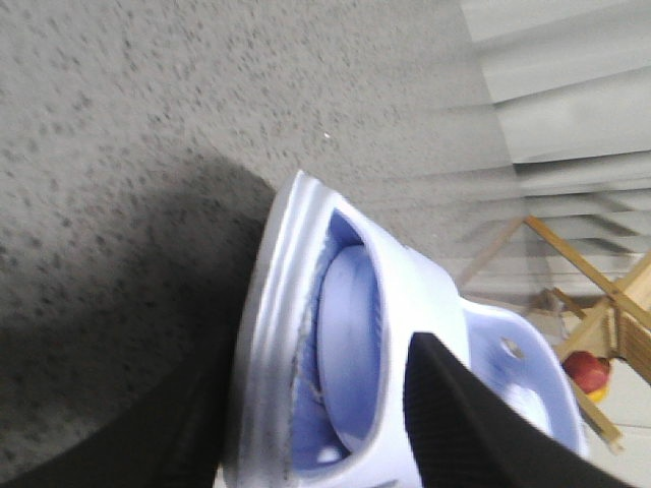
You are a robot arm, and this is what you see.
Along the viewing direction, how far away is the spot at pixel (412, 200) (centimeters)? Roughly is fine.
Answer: 38 centimeters
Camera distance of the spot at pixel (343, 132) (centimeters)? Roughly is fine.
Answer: 28 centimeters
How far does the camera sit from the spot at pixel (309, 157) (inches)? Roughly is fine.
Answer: 10 inches
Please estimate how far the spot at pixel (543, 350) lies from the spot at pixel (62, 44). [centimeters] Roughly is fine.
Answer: 21 centimeters
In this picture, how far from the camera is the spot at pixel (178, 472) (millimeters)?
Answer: 72 millimeters
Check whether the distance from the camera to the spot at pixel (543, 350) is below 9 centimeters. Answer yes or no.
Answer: no
